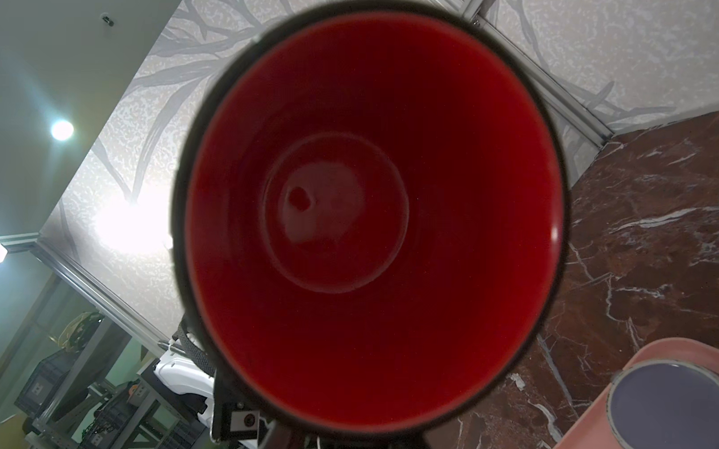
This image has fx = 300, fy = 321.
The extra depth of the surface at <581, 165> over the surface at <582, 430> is 0.396 m.
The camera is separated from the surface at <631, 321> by 0.375 m.
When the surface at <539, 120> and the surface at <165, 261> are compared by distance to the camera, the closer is the surface at <539, 120>.
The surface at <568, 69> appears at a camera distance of 0.641 m.
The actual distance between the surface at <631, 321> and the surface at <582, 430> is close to 0.136 m.
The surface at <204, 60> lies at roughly 0.698 m from the camera.
